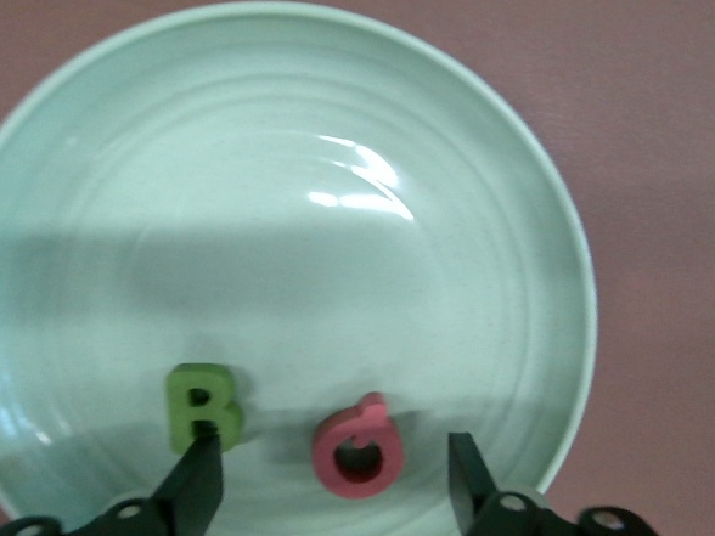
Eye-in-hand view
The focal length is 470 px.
Question: How far back from the lens is the spot at pixel (552, 423), in mm? Format: JSON
Answer: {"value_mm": 152}

Question: Who's farther from the camera here, the spot at pixel (226, 24) or the spot at pixel (45, 360)? Format: JSON
Answer: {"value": "spot at pixel (45, 360)"}

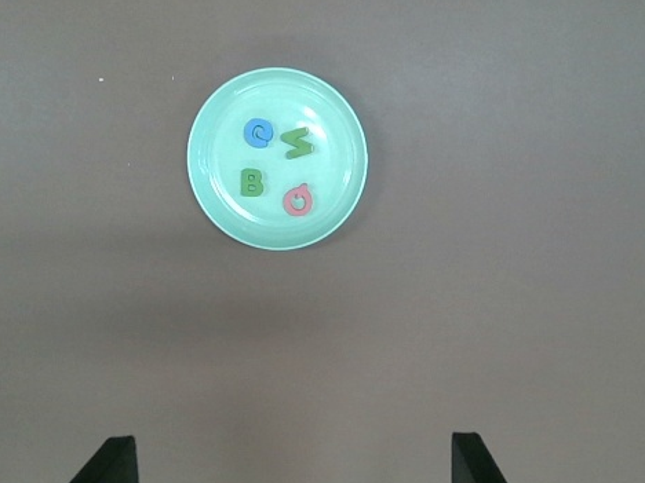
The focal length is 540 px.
Question: How far back from the lens is the spot at pixel (415, 380), in mm? Format: JSON
Answer: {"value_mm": 648}

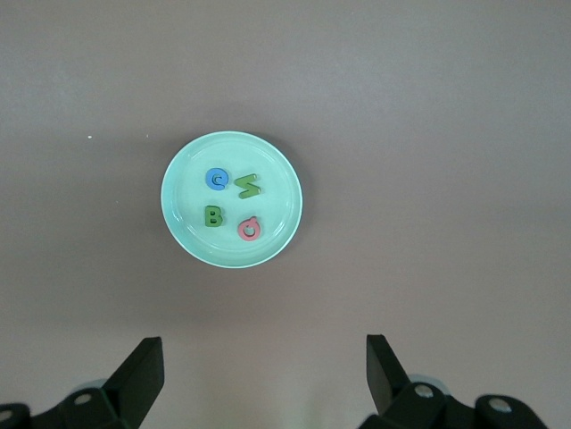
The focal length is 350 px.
Question: How far back from the lens is the spot at pixel (49, 293), in mm? Format: JSON
Answer: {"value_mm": 551}

